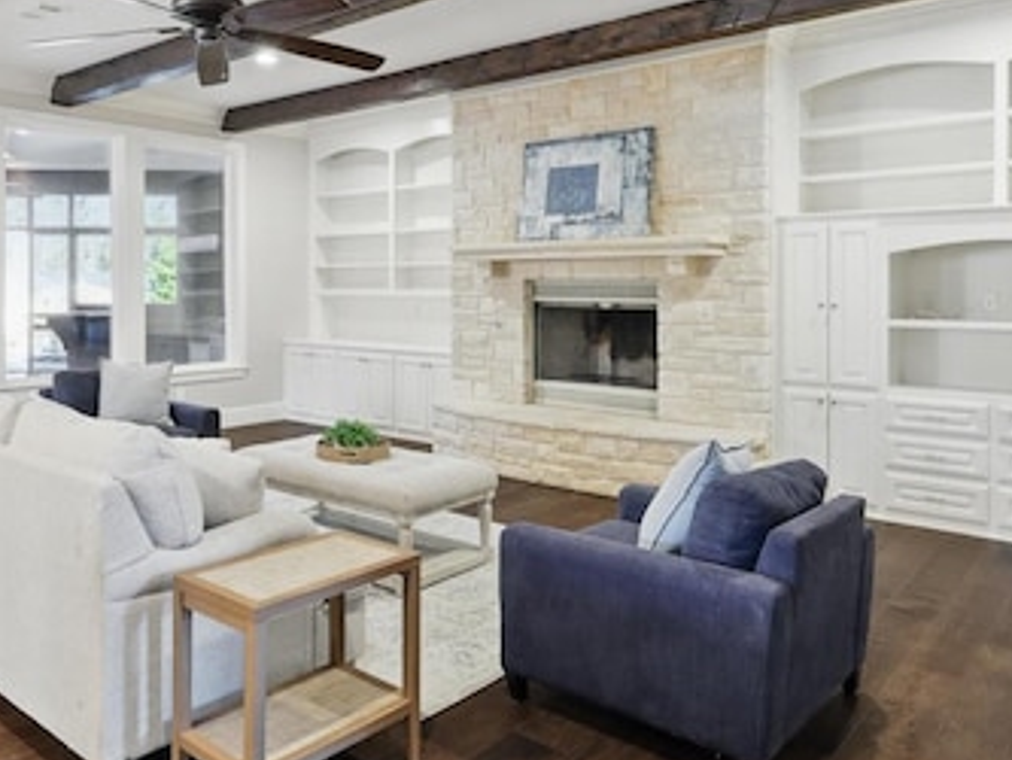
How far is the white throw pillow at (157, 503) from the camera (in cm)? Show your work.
Opposite edges: (148, 461), (192, 545)
Actual size ≈ 27.0 cm
Apparent size = sqrt((192 - 148)^2 + (545 - 461)^2) = 95 px
Focal length ≈ 890 px
Distance from the camera = focal length * actual size / apparent size = 890 * 27.0 / 95 = 252.9 cm
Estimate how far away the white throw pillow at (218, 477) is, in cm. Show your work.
Opposite edges: (187, 438), (225, 524)
Actual size ≈ 30.1 cm
Apparent size = sqrt((225 - 187)^2 + (524 - 438)^2) = 94 px
Distance from the camera = focal length * actual size / apparent size = 890 * 30.1 / 94 = 285.0 cm
